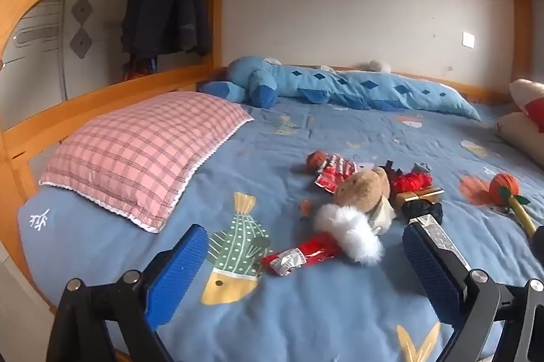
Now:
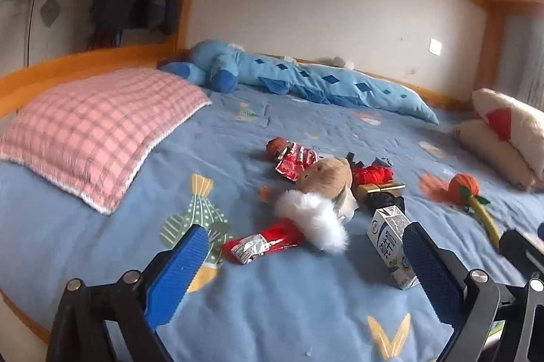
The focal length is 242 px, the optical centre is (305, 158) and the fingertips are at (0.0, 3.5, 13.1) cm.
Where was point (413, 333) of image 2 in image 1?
[441, 342]
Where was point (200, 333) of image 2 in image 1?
[237, 340]
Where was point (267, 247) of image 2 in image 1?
[304, 260]
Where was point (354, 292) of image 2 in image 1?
[386, 302]
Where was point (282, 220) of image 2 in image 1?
[320, 234]
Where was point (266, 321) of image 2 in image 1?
[298, 330]
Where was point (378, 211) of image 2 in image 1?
[412, 221]
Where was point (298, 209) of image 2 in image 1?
[334, 223]
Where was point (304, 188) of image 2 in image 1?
[340, 201]
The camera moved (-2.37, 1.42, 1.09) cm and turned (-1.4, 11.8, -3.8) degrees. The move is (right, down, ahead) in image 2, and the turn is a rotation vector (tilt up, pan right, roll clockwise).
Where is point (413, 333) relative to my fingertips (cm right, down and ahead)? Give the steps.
Match in image 1: (441, 342)
Lens distortion: too large to triangulate
Estimated depth ≈ 20.5 cm
Right of the camera ≈ 12.5 cm
Down from the camera ≈ 20.4 cm
Offset = (right, down, depth) − fingertips = (12.5, 20.4, 20.5) − (0.0, 3.5, 13.1) = (12.5, 16.9, 7.4) cm
Between the fingers? no
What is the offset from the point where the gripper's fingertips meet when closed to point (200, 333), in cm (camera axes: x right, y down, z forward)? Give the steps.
Match in image 1: (237, 340)
Lens distortion: too large to triangulate
Estimated depth ≈ 16.9 cm
Right of the camera ≈ -10.0 cm
Down from the camera ≈ 16.8 cm
Offset = (right, down, depth) − fingertips = (-10.0, 16.8, 16.9) − (0.0, 3.5, 13.1) = (-10.0, 13.3, 3.8) cm
Between the fingers? no
